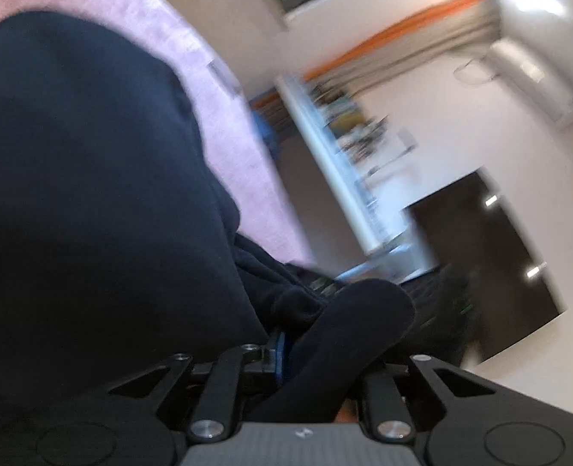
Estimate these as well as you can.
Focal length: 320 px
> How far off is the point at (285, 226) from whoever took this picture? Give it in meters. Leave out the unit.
0.781
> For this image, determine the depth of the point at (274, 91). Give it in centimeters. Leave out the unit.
201.2
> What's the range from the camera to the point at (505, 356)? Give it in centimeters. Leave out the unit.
131.8
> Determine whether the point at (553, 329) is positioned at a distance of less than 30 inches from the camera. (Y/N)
N
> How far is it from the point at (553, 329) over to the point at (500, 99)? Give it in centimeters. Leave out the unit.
152.1
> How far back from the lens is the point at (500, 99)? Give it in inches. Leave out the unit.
66.8
